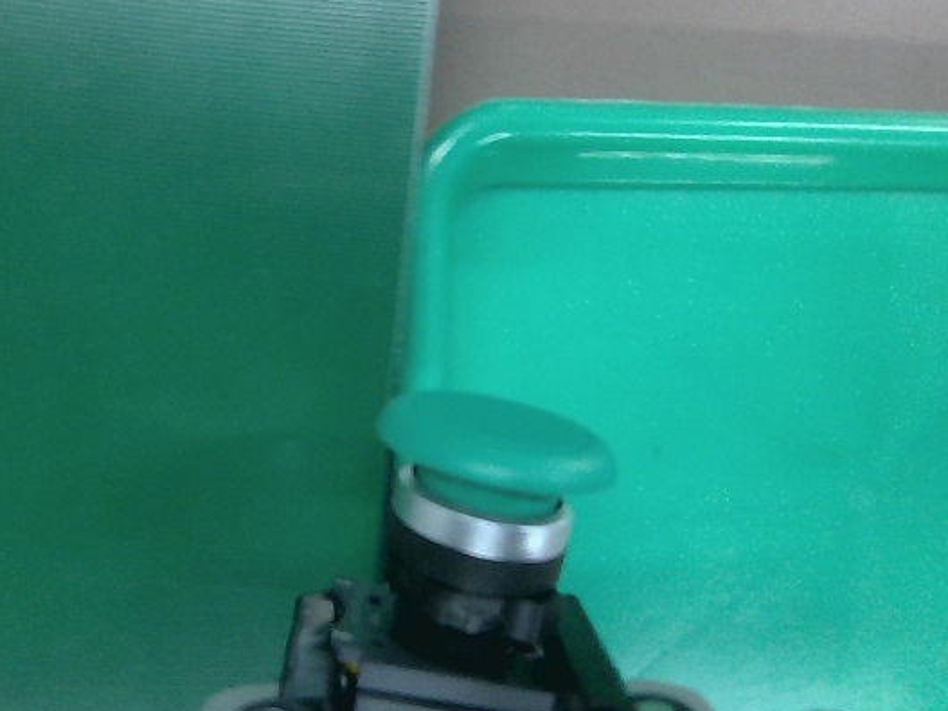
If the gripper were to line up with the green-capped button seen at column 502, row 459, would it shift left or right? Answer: right
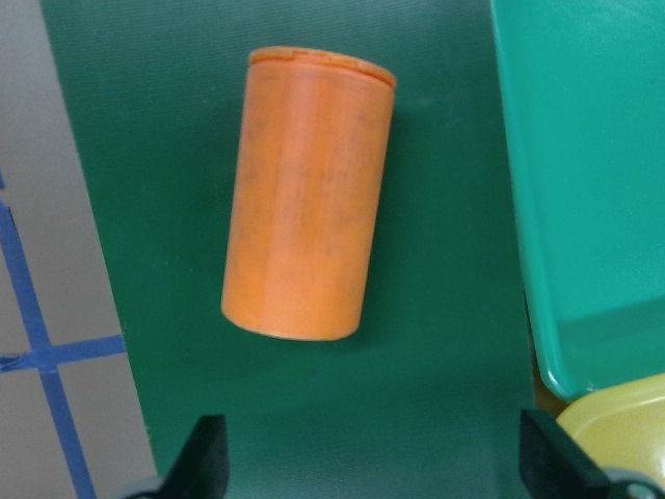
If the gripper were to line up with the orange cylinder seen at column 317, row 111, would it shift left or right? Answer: left
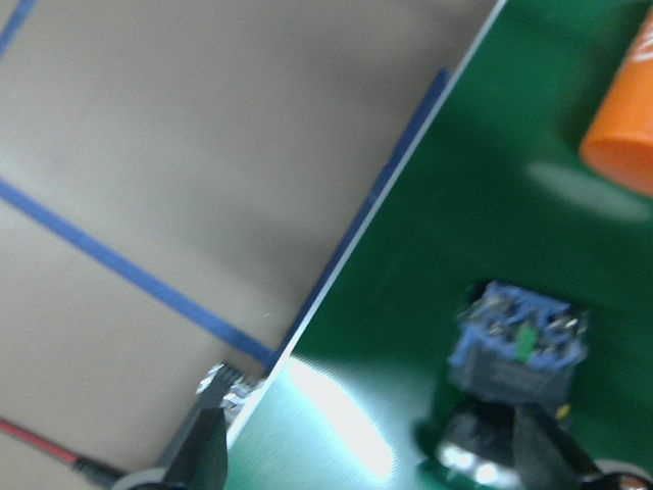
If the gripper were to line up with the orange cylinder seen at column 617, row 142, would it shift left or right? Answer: right
